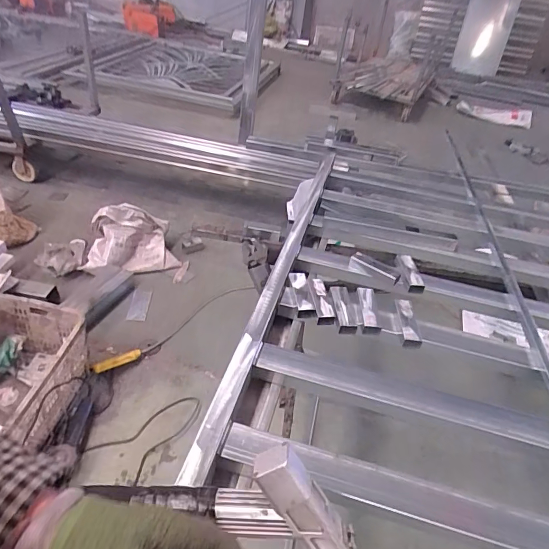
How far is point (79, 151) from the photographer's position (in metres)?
2.42

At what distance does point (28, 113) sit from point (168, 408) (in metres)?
1.99

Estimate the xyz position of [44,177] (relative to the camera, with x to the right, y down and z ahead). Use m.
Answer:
(-1.317, -0.553, 2.423)

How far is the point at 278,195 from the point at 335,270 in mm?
1606

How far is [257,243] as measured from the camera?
40.04 inches

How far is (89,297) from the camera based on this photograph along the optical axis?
1.74 meters

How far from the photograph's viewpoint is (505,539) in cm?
47.2

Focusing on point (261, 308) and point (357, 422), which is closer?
point (261, 308)

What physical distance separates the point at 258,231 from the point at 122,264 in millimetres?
1149

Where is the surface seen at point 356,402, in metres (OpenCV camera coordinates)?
(0.299, 0.465, 1.538)

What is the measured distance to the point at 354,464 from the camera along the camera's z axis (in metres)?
0.52

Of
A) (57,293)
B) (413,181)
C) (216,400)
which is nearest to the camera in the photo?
(216,400)

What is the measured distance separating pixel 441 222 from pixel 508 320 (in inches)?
12.94

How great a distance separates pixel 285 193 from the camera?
2.35m

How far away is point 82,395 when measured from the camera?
146.9cm

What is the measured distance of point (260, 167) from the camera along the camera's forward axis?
90.35 inches

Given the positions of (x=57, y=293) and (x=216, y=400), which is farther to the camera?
(x=57, y=293)

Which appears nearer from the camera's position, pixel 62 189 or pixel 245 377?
pixel 245 377

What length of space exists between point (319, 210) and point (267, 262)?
6.97 inches

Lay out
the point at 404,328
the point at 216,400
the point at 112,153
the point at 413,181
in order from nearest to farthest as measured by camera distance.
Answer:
1. the point at 216,400
2. the point at 404,328
3. the point at 413,181
4. the point at 112,153

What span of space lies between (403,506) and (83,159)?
8.127 ft

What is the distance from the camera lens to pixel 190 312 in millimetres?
1894

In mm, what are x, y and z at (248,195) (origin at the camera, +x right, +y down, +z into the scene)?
(-152, -464, 2499)
